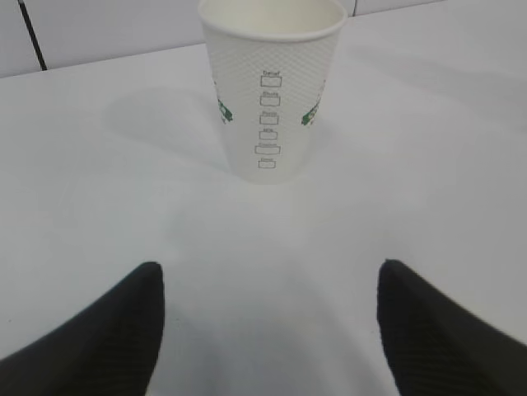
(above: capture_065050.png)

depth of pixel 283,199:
28 cm
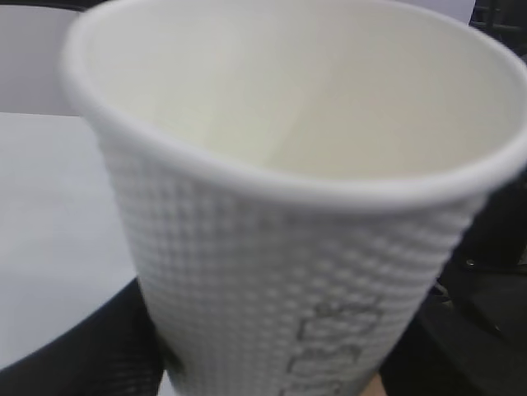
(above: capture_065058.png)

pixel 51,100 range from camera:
58 cm
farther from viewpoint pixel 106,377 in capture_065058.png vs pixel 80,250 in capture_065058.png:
pixel 80,250 in capture_065058.png
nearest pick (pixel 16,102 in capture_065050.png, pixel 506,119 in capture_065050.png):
pixel 16,102 in capture_065050.png
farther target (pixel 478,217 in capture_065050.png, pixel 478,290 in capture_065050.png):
pixel 478,217 in capture_065050.png
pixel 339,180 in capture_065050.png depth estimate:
30 cm
